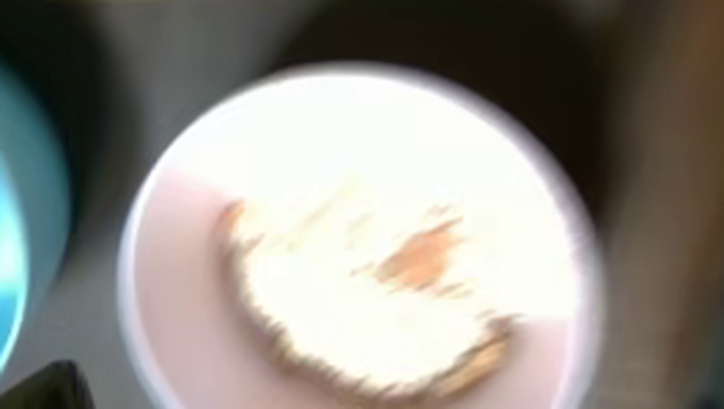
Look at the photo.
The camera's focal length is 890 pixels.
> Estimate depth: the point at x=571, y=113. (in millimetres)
246 millimetres.
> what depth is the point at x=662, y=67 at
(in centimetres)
23.8 centimetres.
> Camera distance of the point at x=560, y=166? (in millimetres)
252 millimetres.
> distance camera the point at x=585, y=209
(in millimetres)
255 millimetres.
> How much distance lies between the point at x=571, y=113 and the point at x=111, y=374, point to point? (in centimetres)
17.5 centimetres.
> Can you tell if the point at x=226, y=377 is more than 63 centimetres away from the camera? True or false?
False.
